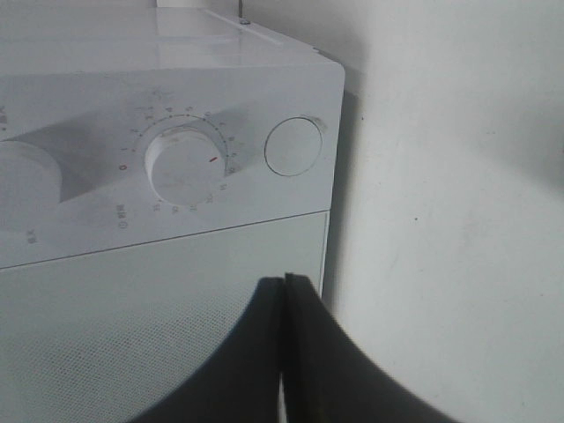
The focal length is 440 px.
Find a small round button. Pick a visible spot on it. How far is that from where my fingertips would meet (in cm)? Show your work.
Where the fingertips would meet: pixel (283, 308), depth: about 12.0 cm
Small round button: pixel (293, 149), depth: about 25.4 cm
Ahead = object depth - fingertip depth = 25.4 - 12.0 = 13.4 cm
Right of the fingertips: about 0.6 cm
Down from the fingertips: about -5.7 cm
Distance = sqrt(ahead^2 + right^2 + down^2) = sqrt(13.4^2 + 0.6^2 + (-5.7)^2) = 14.6 cm
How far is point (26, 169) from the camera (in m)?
0.191
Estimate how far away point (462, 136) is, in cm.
19.3
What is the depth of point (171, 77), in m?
0.213
